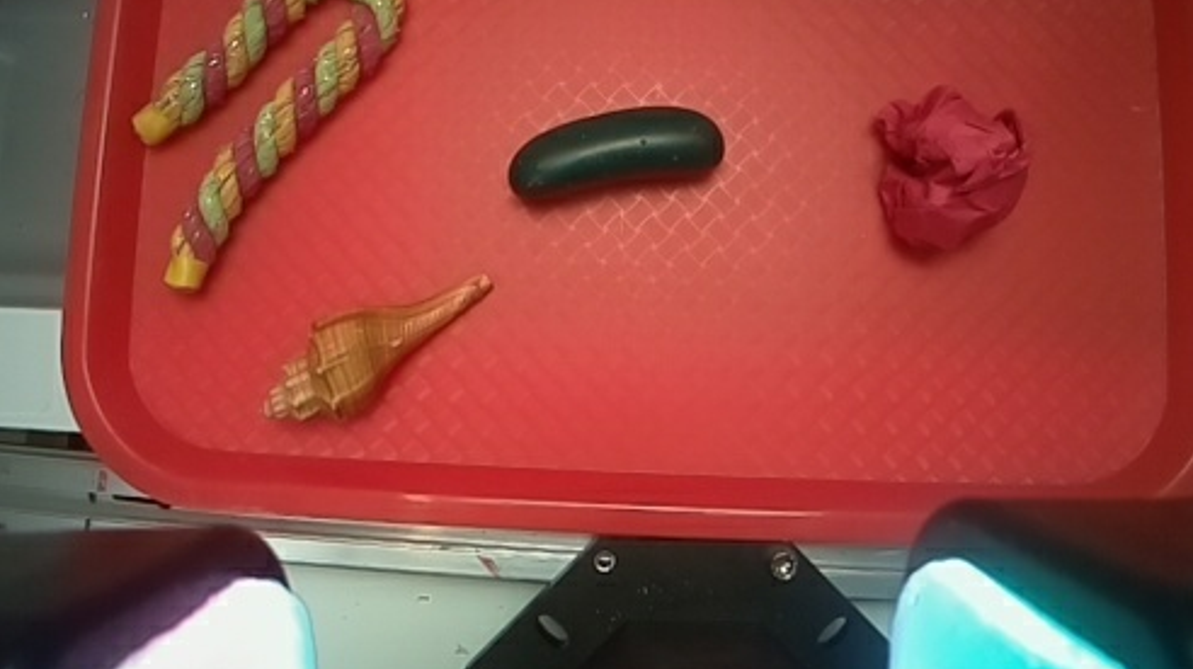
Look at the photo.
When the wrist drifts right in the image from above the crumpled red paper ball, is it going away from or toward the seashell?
Away from.

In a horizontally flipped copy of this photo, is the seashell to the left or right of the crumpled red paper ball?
Right.

